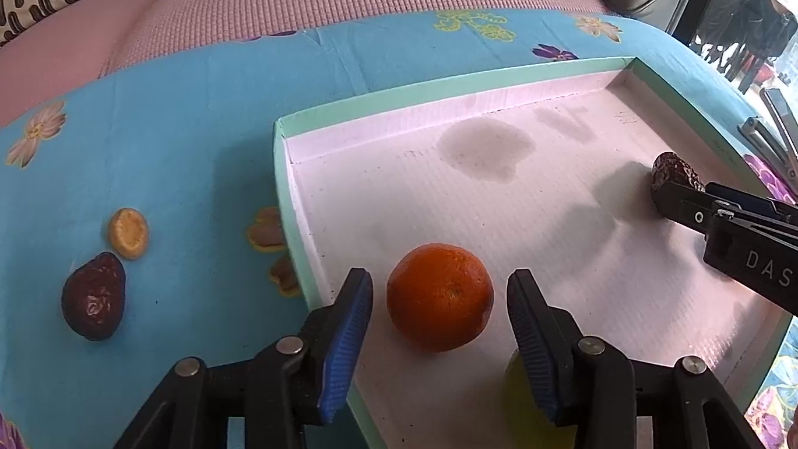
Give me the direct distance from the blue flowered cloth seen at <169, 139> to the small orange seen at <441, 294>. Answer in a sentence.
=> I'd say 19.7 cm.
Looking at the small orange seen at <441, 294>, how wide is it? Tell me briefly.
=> 3.7 cm, roughly.
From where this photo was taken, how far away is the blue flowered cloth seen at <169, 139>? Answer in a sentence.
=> Its depth is about 18.1 cm.
